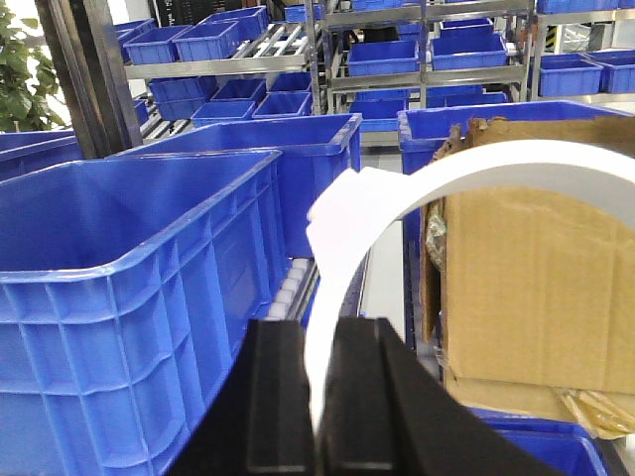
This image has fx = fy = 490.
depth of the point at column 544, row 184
14.4 cm
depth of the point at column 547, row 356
34.9 cm
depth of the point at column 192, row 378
36.4 cm
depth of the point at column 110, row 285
27.4 cm
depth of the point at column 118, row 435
30.7 cm
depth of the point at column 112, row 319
28.4 cm
